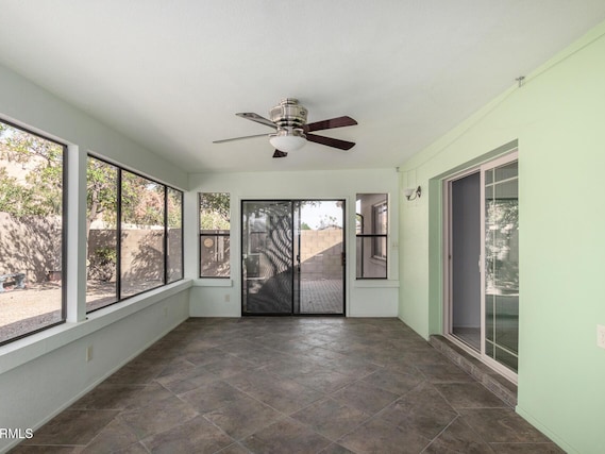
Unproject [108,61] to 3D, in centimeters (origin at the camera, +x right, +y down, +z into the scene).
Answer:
(-121, -103, 190)

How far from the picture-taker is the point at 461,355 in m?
3.29

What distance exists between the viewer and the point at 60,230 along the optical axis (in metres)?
2.57

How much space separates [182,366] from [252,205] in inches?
111

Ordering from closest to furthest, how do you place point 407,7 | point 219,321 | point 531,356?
point 407,7, point 531,356, point 219,321

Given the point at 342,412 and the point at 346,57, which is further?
the point at 342,412

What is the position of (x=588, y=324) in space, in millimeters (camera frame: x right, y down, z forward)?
(1641, 563, 1790)

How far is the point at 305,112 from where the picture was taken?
93.2 inches

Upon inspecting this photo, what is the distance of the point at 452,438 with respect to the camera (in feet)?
6.90

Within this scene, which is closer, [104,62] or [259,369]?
[104,62]

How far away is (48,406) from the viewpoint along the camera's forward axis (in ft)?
7.47

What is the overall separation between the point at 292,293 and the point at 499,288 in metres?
3.18

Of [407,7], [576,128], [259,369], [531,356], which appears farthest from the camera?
[259,369]

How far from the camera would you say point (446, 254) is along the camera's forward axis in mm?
3976

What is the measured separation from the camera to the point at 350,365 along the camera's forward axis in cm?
328

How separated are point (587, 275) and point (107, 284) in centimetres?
400

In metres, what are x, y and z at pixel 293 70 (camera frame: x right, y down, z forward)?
(-0.06, -1.03, 2.03)

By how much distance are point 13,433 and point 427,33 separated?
140 inches

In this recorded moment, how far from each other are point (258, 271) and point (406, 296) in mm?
2444

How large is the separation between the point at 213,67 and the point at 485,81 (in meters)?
1.91

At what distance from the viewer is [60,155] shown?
2571 millimetres

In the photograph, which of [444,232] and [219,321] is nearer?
[444,232]

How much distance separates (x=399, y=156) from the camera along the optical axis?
438 cm
